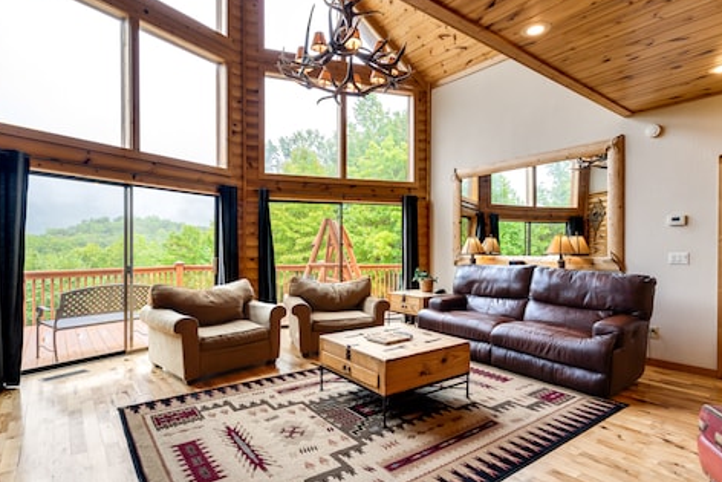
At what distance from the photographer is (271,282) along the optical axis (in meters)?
5.58

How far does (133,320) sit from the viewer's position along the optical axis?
4.50 metres

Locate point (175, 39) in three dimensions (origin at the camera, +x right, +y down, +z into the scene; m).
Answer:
(-2.26, -2.45, 5.01)

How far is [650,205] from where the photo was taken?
4.10 metres

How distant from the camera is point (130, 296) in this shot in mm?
4442

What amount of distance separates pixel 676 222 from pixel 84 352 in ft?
20.5

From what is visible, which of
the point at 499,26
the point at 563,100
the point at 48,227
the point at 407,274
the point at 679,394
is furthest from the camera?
the point at 407,274

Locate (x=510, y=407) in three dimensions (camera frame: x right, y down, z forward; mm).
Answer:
(1109, 1239, 2878)

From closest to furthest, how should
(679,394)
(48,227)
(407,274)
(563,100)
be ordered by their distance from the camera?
(679,394)
(48,227)
(563,100)
(407,274)

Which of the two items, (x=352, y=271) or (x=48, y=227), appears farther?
(x=352, y=271)

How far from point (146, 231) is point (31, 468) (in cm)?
291

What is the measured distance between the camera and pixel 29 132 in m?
3.74

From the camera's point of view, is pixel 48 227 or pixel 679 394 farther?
pixel 48 227

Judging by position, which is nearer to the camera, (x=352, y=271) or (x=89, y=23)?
(x=89, y=23)

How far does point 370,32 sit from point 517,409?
6.10m

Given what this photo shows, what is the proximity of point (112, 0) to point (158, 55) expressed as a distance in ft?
2.15

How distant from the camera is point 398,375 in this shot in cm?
261

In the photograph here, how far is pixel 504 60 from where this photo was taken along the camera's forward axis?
557cm

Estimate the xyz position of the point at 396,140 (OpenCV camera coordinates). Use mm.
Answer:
(618, -1674, 6723)

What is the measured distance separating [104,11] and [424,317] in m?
4.87

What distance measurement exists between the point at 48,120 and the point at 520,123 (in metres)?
5.31

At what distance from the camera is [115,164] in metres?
4.28

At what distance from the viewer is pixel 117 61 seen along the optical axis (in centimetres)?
452
